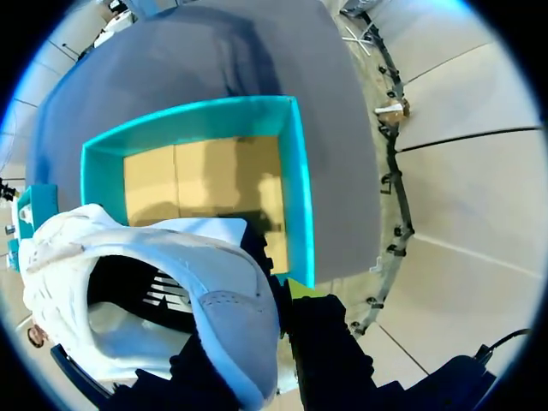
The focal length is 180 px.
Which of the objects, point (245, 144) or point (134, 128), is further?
point (245, 144)

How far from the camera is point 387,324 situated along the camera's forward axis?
1043 millimetres

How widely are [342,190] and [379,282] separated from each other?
1.388 m

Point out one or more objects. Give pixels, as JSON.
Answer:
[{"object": "white shoe", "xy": [155, 282]}]

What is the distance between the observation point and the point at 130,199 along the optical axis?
1.032 ft

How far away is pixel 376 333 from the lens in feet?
3.593

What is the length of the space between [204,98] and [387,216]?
146.0 centimetres

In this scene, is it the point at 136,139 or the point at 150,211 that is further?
the point at 150,211

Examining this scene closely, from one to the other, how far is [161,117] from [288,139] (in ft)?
0.627

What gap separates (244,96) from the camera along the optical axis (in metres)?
0.329

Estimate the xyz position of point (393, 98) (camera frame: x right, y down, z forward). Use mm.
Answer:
(1116, -1031, 1149)

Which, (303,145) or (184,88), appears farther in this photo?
(184,88)

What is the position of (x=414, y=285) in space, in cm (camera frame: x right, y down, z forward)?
(106.2, 56.4, 94.8)

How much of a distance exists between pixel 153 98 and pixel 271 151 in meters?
0.324

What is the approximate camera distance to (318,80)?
1.126 ft

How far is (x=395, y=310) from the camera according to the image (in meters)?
1.040

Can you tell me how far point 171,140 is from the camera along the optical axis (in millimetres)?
295

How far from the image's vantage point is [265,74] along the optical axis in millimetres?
329
